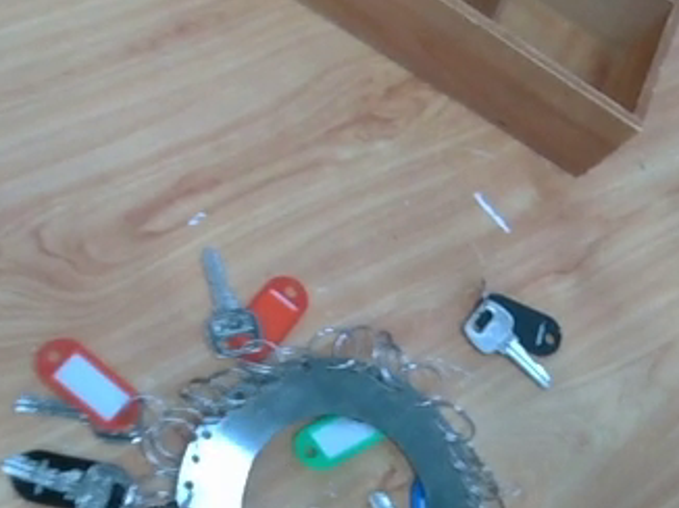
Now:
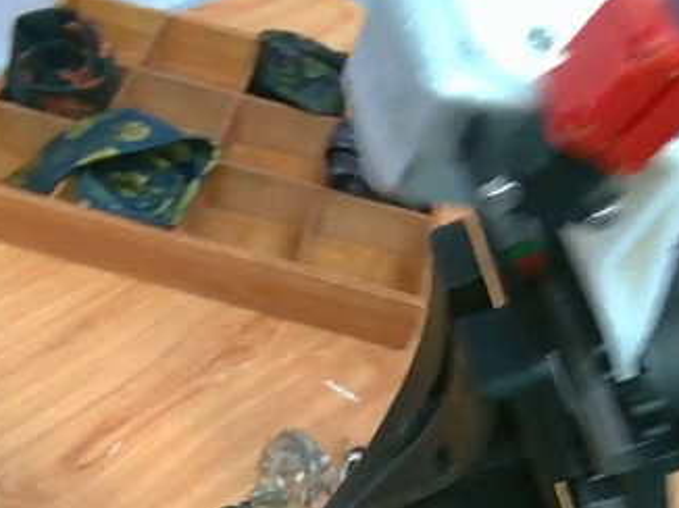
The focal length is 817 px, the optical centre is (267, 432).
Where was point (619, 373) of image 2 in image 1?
moved
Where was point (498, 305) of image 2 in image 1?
moved
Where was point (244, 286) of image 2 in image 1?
[408, 31]
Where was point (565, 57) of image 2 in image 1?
moved
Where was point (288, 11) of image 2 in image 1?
out of view
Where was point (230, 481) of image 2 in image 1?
[331, 301]
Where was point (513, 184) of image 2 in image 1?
moved
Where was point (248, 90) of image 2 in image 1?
out of view
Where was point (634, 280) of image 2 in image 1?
moved
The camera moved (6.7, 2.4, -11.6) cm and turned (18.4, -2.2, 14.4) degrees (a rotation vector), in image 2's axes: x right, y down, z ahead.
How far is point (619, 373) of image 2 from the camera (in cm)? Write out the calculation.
Same point in image 1: it moved, so can't triangulate
Estimated depth ≈ 16.4 cm
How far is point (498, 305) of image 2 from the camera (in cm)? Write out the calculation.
Same point in image 1: it moved, so can't triangulate
Estimated depth ≈ 18.4 cm
